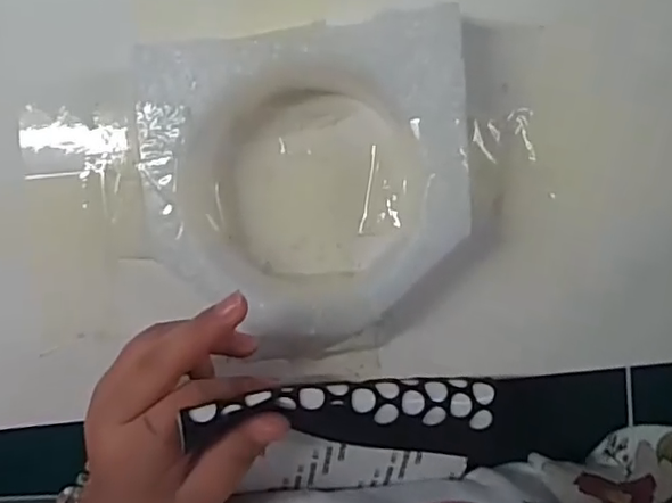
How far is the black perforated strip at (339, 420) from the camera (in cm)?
27.7
